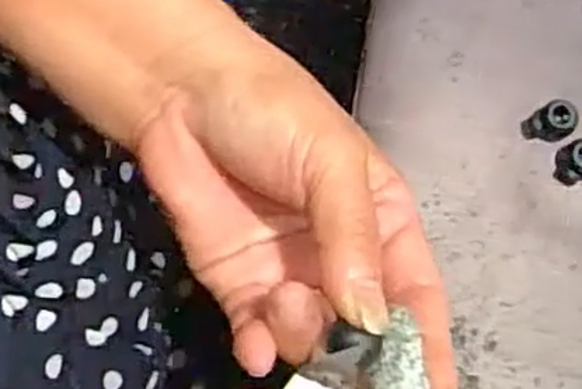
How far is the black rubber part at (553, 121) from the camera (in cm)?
35.9
